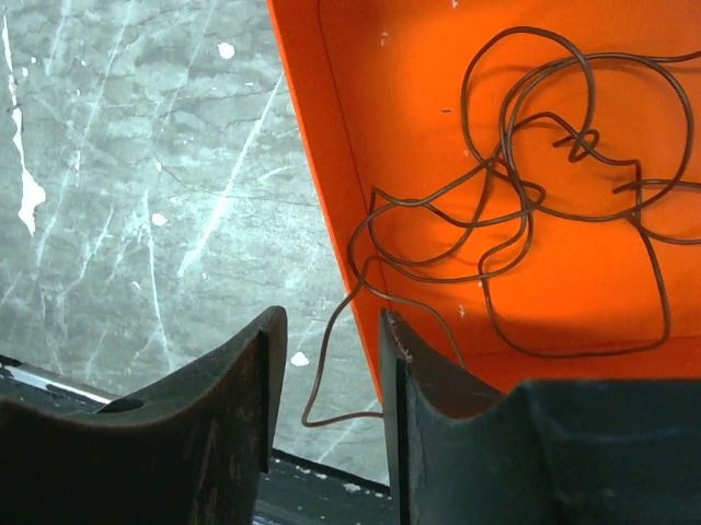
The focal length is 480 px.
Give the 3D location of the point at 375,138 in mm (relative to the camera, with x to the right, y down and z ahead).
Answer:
(11, -53, 204)

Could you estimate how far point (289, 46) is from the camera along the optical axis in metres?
0.149

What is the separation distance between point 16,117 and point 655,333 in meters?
0.330

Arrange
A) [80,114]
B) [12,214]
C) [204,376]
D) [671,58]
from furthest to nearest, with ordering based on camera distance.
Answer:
[12,214]
[80,114]
[671,58]
[204,376]

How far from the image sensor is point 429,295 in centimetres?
22.6

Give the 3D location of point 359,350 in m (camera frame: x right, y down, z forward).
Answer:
(0.005, 0.047, 0.252)

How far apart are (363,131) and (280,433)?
18.9cm

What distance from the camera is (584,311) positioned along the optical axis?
21.1 cm

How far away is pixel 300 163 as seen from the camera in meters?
0.219

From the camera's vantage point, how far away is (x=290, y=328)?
0.845ft

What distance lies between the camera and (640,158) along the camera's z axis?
18.3 cm

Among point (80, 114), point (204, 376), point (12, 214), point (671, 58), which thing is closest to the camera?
point (204, 376)

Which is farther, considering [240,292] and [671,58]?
[240,292]

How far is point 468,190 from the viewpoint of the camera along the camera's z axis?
0.203 meters

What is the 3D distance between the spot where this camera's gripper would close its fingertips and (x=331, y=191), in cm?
4.7

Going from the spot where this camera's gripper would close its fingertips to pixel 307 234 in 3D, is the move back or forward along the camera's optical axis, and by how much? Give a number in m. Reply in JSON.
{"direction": "forward", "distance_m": 0.084}

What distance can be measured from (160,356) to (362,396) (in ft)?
0.413

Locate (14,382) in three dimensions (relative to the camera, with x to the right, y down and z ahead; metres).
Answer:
(-0.238, 0.085, 0.333)

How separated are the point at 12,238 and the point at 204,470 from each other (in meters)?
0.284

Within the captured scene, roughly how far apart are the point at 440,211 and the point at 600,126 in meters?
0.070

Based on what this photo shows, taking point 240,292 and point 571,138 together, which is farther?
point 240,292

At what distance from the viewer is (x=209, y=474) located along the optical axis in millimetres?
70

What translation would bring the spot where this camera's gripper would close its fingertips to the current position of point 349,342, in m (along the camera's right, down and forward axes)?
(0.005, 0.025, 0.103)

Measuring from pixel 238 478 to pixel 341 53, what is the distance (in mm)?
166

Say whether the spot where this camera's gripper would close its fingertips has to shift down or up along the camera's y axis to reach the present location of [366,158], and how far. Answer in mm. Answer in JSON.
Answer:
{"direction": "up", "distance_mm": 64}

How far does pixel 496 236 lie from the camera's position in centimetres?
20.8
